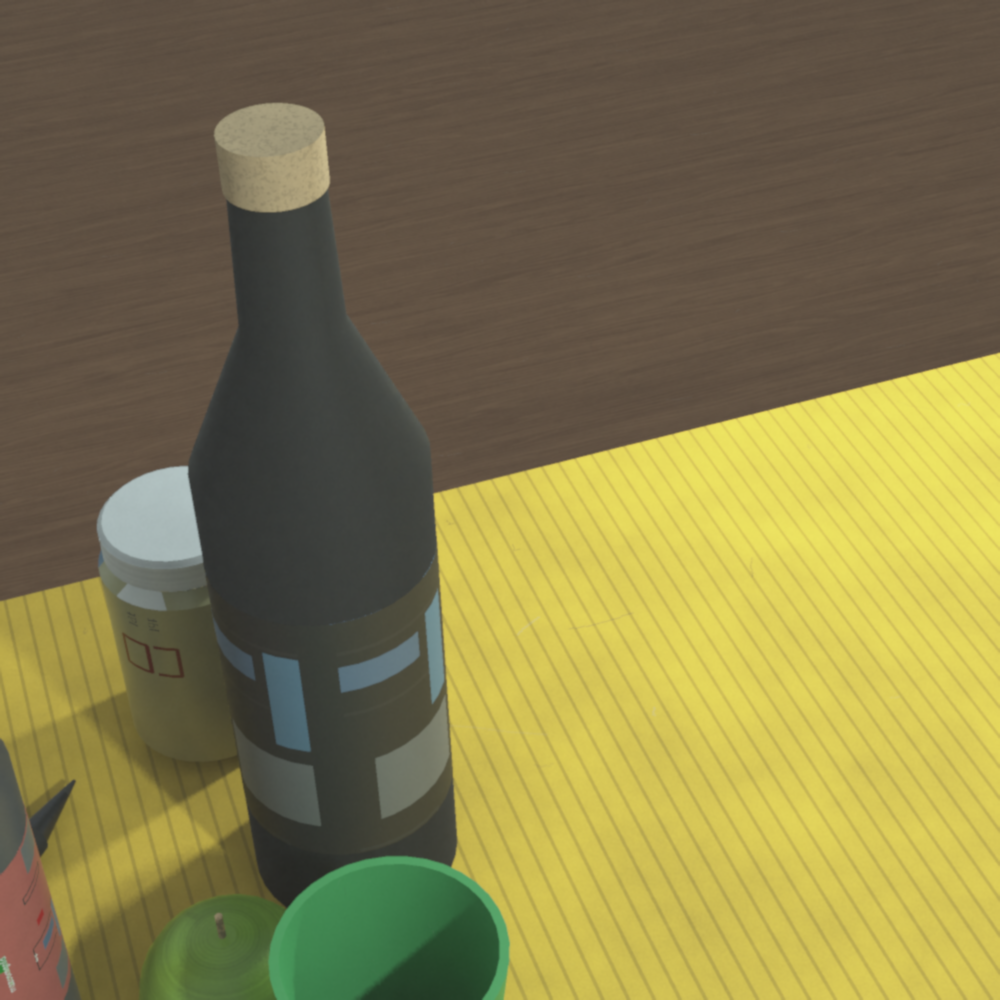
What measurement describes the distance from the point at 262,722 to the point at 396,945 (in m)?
0.085

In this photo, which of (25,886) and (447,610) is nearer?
(25,886)

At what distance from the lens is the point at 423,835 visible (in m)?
0.659

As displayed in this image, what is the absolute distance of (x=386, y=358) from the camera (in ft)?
6.727

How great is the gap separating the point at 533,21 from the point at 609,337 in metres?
0.796

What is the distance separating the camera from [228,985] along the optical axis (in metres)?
0.591

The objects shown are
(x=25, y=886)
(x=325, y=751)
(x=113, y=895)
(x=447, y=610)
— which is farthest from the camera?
(x=447, y=610)

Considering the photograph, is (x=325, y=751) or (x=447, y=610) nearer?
(x=325, y=751)

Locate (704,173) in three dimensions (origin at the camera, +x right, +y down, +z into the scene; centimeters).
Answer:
(25.7, -41.0, 233.5)

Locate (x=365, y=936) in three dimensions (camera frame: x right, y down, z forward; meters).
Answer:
(-0.042, 0.138, 0.587)

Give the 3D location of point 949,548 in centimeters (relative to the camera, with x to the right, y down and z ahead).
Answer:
(19.8, 2.1, 81.8)

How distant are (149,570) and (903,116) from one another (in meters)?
1.954

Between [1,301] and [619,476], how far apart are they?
146.1 cm

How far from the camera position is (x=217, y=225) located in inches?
89.57

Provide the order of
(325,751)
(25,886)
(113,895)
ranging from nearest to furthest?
(25,886)
(325,751)
(113,895)

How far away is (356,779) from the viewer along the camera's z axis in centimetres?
62.3

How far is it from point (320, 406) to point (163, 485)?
17.4 centimetres

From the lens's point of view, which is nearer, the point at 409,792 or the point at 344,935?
the point at 344,935

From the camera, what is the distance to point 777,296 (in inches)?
83.48

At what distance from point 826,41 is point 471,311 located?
2.660 ft

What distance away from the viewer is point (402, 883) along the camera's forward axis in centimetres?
57.7

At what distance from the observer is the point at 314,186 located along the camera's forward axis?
1.669ft

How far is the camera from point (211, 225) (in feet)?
7.465
